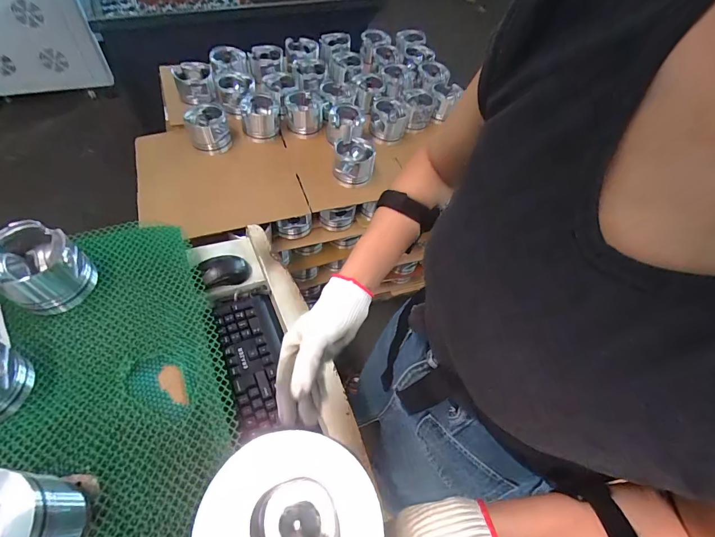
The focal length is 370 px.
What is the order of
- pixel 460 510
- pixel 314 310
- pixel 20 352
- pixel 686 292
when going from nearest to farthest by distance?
pixel 686 292
pixel 460 510
pixel 314 310
pixel 20 352

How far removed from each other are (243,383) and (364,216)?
2.063 feet

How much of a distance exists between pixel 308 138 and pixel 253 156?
0.18 m

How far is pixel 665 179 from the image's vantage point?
175mm

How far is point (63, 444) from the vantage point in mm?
472

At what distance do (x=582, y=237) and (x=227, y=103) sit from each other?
3.822ft

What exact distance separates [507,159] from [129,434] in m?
0.55

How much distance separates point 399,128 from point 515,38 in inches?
38.17

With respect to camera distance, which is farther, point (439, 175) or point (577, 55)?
point (439, 175)

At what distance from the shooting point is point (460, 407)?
39.0cm

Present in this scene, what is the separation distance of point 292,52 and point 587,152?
135.0 cm

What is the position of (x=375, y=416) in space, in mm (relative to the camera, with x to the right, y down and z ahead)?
(38, 309, 773)

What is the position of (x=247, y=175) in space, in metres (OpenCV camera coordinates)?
(-0.359, -0.300, 1.199)

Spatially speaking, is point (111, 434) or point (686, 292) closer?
point (686, 292)

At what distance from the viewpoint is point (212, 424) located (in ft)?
1.69

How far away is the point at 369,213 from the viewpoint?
1097mm

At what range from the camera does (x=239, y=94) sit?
1139 millimetres

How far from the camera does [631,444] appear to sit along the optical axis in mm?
189

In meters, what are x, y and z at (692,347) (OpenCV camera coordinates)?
(0.147, 0.034, 0.162)

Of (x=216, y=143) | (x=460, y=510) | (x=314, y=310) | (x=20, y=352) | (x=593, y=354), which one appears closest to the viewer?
(x=593, y=354)

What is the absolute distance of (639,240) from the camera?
0.18m

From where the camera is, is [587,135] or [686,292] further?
[587,135]

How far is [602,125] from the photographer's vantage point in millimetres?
197
